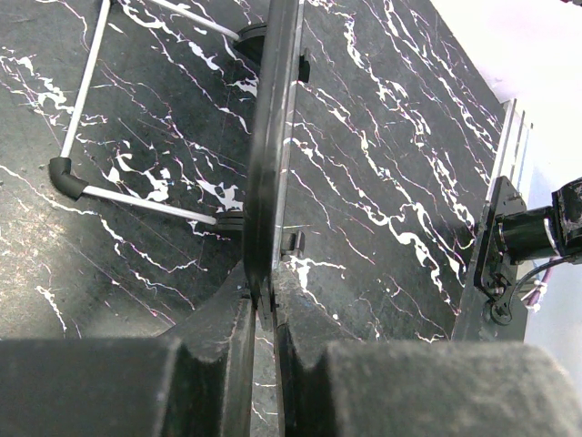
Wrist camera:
The spot at pixel <230, 54> sits 32.2cm from the camera.
Measured point to point, the spot at pixel <168, 144> and the spot at pixel <230, 54> are 10.6cm apart.
Comparing the spot at pixel <559, 238> with the spot at pixel <168, 144>, the object at greater depth is the spot at pixel <559, 238>.
Between the spot at pixel <179, 298> and the spot at pixel <559, 238>, the distance is 43.7cm.
